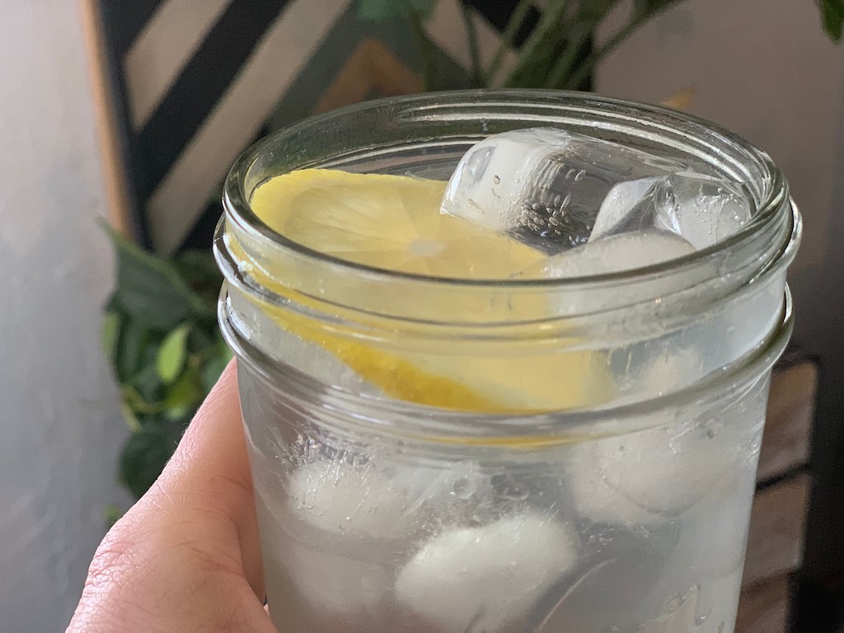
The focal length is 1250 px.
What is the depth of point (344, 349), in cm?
16.8
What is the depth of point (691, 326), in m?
0.166
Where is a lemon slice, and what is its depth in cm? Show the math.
Pixel: (428, 250)
Edges: (276, 177), (572, 408)
Size in pixels = sqrt((572 - 276)^2 + (408 - 177)^2) = 375 px
Physical size: about 5.4 cm
Distance = focal length * physical size / size in pixels = 1250 * 5.4 / 375 = 18.0 cm
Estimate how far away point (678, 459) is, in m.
0.172
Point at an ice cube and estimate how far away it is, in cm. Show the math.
Pixel: (546, 183)
Edges: (445, 195), (684, 168)
Size in pixels = sqrt((684 - 445)^2 + (195 - 168)^2) = 241 px
Physical size: about 3.7 cm
Distance = focal length * physical size / size in pixels = 1250 * 3.7 / 241 = 19.2 cm
